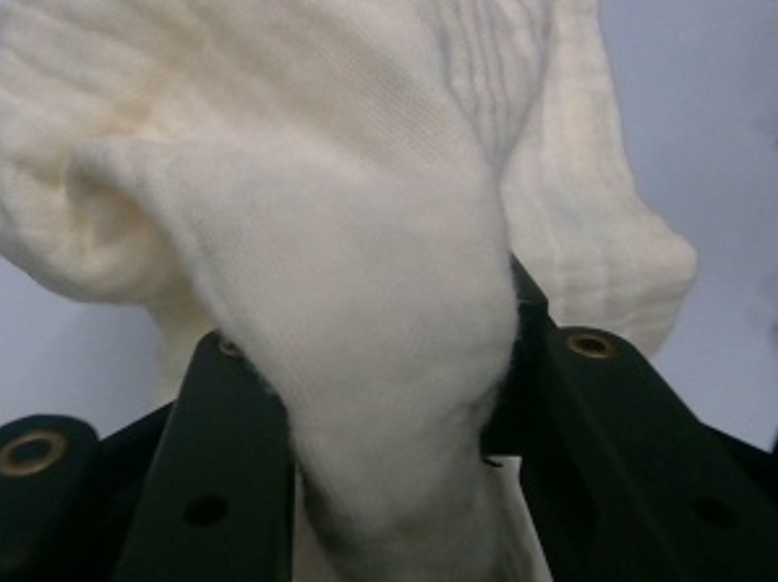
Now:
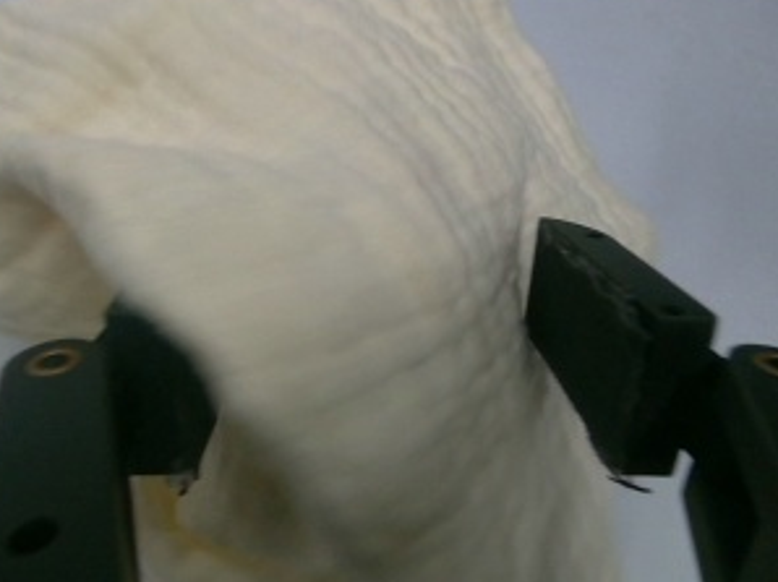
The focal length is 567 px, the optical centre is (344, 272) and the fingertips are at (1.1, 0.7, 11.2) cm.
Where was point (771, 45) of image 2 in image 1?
[745, 111]
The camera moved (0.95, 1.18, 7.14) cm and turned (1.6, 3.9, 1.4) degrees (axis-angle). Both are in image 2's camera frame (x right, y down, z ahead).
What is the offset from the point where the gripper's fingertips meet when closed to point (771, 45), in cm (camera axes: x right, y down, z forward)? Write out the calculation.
Same point in image 1: (745, 111)
Lens distortion: small
Corrected for the turn = (745, 111) rotated by (-1.6, -3.9, -1.4) degrees = (683, 126)
Shift in x = 683 - 771 = -88 px
Pixels from centre = 683 - 344 = 339 px
Depth = (focal length × move right - pixels from centre × move ahead) / shift = (567 × 0.95 - 339 × 7.14) / (-88) = (538.65 - 2420.46) / (-88) = -1881.81 / (-88) = 21.4 cm
Right of the camera ≈ 16.3 cm
Down from the camera ≈ -8.7 cm
Offset = (right, down, depth) - fingertips = (16.3, -8.7, 21.4) - (1.1, 0.7, 11.2) = (15.2, -9.4, 10.2) cm
Would the fingertips close on that exact spot? no
